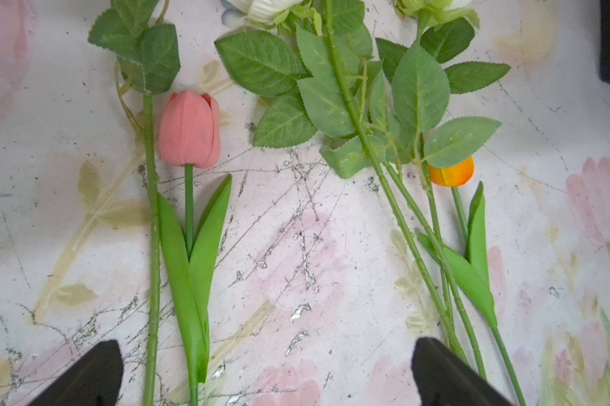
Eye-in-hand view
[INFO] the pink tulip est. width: 3.4 cm.
